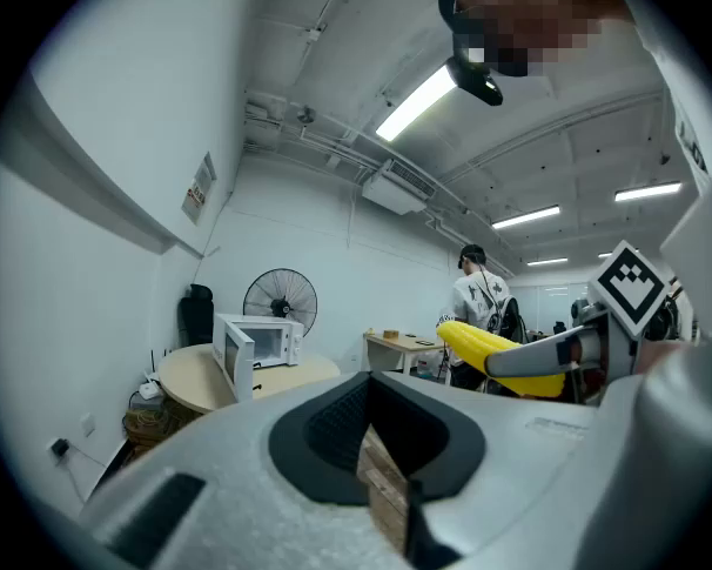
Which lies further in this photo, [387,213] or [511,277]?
[511,277]

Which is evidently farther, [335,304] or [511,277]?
[511,277]

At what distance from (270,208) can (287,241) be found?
19.59 inches

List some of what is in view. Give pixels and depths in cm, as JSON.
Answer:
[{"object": "microwave", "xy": [261, 341], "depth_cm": 105.6}, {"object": "corn", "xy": [484, 341], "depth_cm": 16.4}]

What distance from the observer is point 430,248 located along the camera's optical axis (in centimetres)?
354.3

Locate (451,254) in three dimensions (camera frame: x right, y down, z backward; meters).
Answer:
(2.319, -0.751, -3.937)

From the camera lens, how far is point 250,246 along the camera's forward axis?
1.99 metres

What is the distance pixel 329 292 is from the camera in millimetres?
2464

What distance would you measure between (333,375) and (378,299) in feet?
6.62

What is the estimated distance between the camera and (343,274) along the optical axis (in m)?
2.58

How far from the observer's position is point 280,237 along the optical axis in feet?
7.12

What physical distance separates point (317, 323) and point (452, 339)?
2305mm

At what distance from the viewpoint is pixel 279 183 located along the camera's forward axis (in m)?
2.15

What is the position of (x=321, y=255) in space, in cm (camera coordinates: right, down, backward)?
(-48.3, -41.0, -243.0)

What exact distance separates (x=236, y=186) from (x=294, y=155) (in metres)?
0.92

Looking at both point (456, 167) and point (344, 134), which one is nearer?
point (344, 134)

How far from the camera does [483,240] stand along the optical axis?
409.1cm

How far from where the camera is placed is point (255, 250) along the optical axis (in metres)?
2.02
